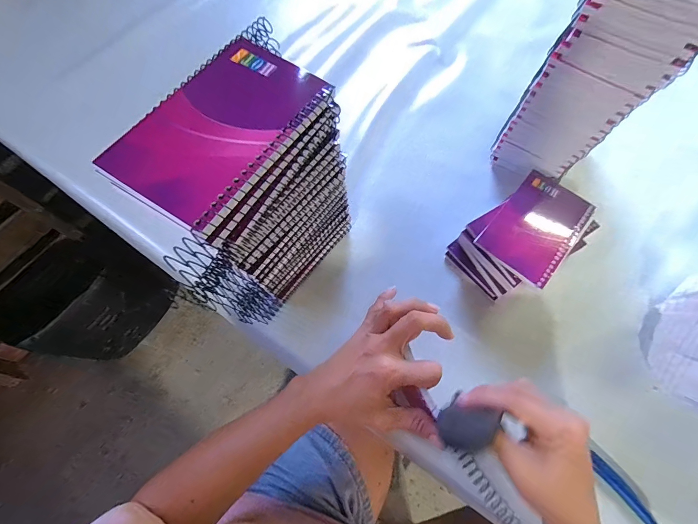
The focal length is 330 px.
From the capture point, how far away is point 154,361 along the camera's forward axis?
1044 mm

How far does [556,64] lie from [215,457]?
0.475 metres

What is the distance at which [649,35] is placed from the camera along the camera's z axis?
25.3 cm

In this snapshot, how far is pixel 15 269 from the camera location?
90.0 centimetres

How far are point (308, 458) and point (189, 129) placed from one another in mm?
409

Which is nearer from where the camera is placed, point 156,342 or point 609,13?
point 609,13

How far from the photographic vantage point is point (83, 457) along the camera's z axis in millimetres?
977

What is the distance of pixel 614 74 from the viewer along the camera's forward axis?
0.938 ft

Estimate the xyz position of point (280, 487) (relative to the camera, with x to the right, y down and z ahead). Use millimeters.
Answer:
(-85, 281, 406)

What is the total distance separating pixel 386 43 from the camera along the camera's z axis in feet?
1.721

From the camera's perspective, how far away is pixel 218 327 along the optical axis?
1.092m

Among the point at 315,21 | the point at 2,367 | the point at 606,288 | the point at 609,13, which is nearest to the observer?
the point at 609,13

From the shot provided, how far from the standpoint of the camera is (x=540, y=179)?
0.373 meters

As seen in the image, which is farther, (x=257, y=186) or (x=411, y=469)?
(x=411, y=469)

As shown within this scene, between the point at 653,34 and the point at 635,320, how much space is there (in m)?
0.286

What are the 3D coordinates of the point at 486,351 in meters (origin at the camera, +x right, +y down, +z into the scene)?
(0.150, 0.098, 0.355)

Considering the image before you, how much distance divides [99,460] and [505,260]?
4.193ft

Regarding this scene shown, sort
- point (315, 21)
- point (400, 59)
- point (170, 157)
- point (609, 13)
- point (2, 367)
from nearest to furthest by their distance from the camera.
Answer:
point (170, 157)
point (609, 13)
point (400, 59)
point (315, 21)
point (2, 367)

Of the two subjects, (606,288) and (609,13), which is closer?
(609,13)

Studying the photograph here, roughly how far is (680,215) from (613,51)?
0.993ft

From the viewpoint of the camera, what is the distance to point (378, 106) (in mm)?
506

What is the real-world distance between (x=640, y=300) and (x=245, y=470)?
0.464 m

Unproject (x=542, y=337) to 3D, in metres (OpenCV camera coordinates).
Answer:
(0.215, 0.084, 0.362)
